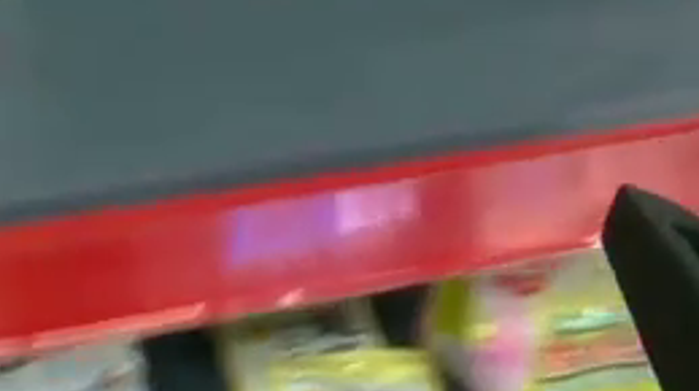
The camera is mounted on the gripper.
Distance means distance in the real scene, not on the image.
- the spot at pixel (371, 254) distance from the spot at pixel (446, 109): 0.055 meters
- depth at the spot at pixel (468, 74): 0.318 meters
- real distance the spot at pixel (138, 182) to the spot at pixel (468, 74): 0.124 meters
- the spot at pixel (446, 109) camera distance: 0.301 meters
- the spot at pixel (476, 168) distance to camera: 0.288 meters
